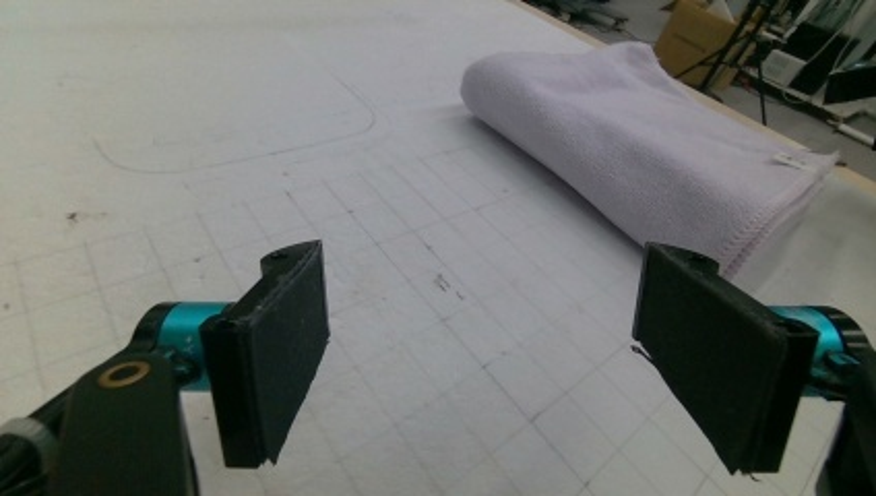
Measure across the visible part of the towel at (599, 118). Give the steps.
Actual size: about 18.1 cm
Edges: (492, 56), (781, 224)
Apparent size = sqrt((781 - 492)^2 + (224 - 56)^2) = 334 px
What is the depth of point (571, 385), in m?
0.166
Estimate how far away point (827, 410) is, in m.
0.184
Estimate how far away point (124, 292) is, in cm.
15.4
